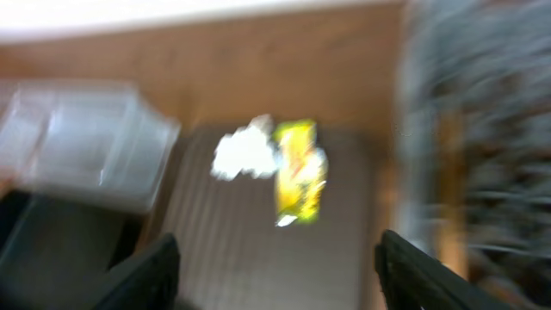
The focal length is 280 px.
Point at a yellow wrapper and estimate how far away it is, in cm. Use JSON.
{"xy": [303, 168], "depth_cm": 36.2}
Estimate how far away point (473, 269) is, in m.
0.276
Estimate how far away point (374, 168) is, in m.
0.351
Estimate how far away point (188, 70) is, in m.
0.516
